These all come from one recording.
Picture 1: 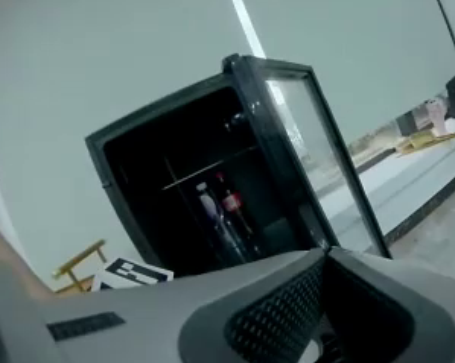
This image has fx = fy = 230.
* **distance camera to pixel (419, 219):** 42 inches.
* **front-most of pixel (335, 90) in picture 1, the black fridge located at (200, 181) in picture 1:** The black fridge located at (200, 181) in picture 1.
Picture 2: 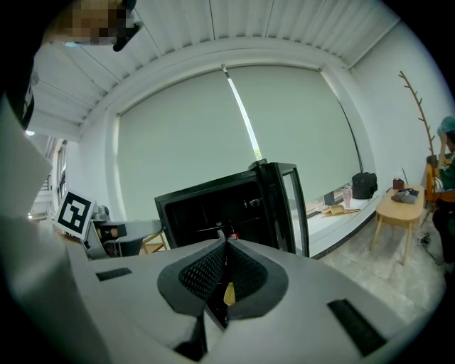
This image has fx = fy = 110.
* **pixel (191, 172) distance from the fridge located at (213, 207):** 22 inches.
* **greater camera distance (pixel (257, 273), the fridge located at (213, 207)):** The fridge located at (213, 207).
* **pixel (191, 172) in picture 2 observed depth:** 41 inches.
